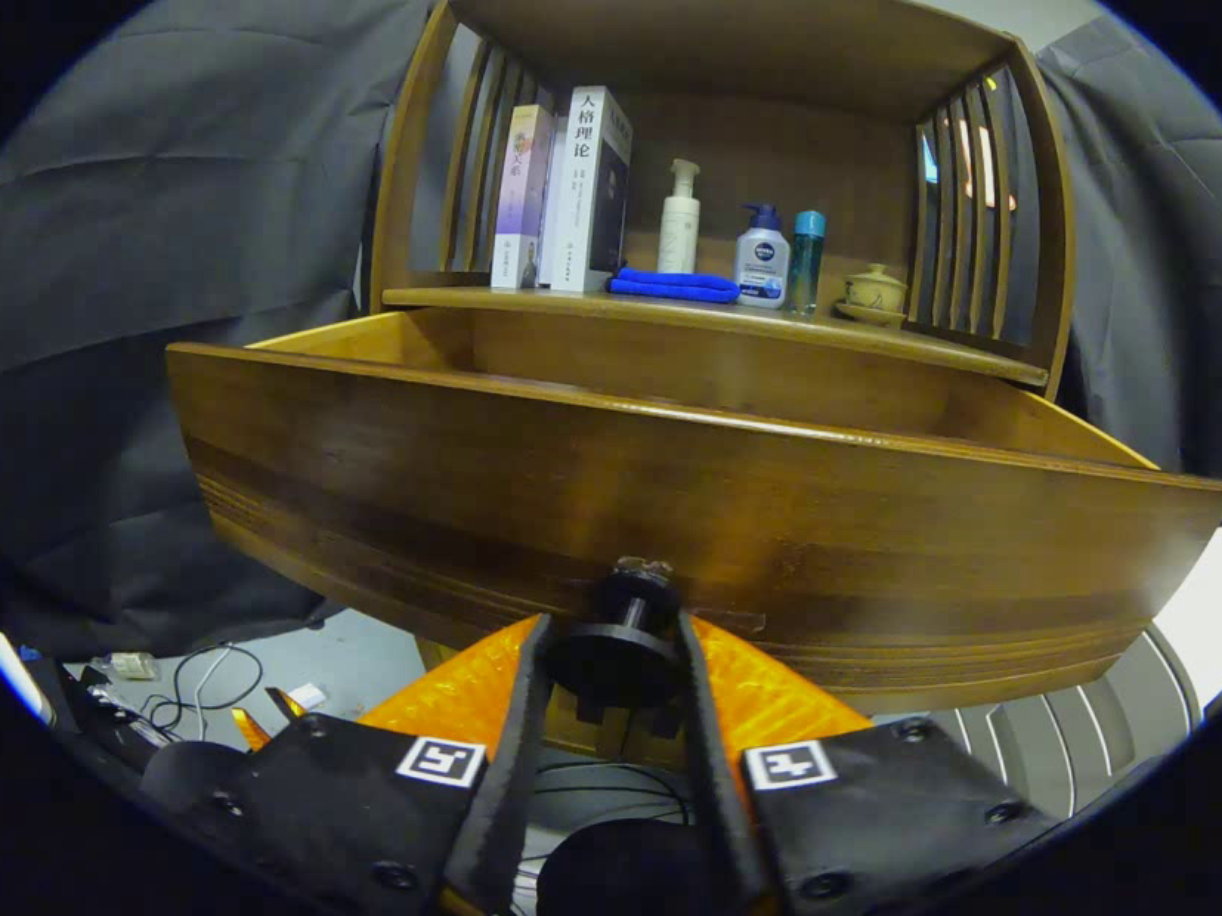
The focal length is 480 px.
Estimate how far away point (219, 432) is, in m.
0.18
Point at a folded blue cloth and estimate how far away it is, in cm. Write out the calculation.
Location: (674, 284)
Opposite edges: (609, 279), (737, 292)
Size in the image = √((737 - 609)² + (292 - 279)²) = 129 px
Real size ≈ 13.1 cm
Depth = focal length · real size / size in the image = 480 · 13.1 / 129 = 48.7 cm
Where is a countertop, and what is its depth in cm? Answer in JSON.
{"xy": [939, 347], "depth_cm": 28.1}
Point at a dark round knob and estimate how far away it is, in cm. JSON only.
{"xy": [630, 641], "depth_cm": 11.4}
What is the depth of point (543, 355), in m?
0.45
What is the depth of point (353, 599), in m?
0.19
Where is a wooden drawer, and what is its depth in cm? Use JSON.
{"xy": [692, 501], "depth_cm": 13.7}
